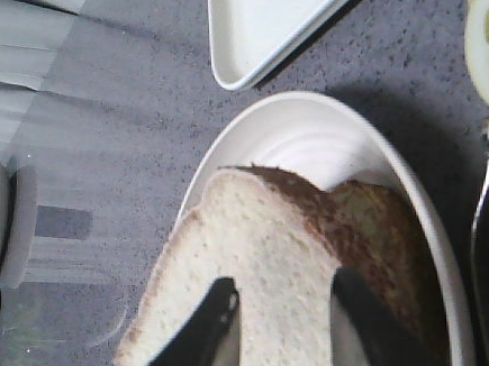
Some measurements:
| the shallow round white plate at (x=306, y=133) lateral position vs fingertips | 0.8 centimeters to the right |
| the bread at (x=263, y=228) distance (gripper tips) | 5.6 centimeters |
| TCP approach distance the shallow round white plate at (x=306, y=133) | 12.6 centimeters |
